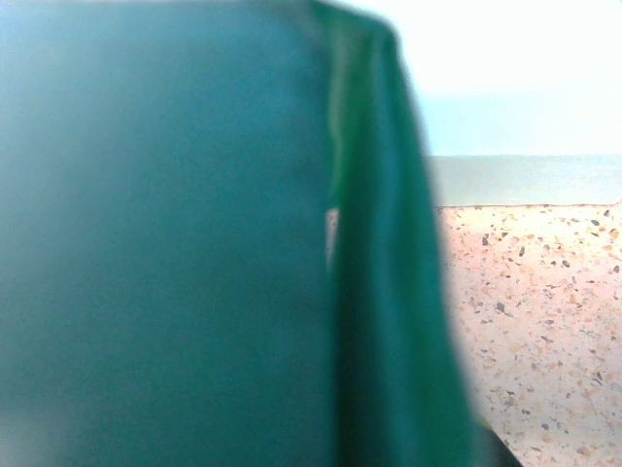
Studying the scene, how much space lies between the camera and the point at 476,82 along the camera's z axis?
17.0 centimetres

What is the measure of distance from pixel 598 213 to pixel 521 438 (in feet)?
0.342

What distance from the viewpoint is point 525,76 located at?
16.4cm

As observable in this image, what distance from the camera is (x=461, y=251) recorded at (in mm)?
178

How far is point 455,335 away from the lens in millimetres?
164

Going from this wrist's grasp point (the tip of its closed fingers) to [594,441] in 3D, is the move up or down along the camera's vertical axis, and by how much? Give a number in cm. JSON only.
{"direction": "down", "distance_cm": 4.1}

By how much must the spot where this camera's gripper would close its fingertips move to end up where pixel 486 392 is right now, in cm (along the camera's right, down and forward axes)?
(6.9, 2.8, 6.0)

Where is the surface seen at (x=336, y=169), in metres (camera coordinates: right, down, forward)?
(0.011, -0.031, 0.174)

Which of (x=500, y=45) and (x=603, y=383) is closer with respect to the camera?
(x=603, y=383)

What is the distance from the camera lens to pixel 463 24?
18.2cm

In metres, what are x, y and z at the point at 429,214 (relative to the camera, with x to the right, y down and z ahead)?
(0.054, -0.011, 0.175)

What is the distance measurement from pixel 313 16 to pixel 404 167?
9.5 cm

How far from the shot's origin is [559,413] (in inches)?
5.72

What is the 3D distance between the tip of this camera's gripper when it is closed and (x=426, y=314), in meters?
0.079

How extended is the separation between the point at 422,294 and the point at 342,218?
4.6 centimetres

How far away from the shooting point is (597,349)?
15.1 centimetres

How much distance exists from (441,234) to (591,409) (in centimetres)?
8.9

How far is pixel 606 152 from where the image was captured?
140mm

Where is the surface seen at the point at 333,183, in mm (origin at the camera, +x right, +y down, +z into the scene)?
(10, -24, 171)

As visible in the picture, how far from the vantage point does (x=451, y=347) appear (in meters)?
0.161

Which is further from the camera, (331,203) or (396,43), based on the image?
(396,43)

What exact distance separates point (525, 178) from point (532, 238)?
31 mm

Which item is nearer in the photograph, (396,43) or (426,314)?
(426,314)

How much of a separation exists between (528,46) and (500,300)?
0.115 meters
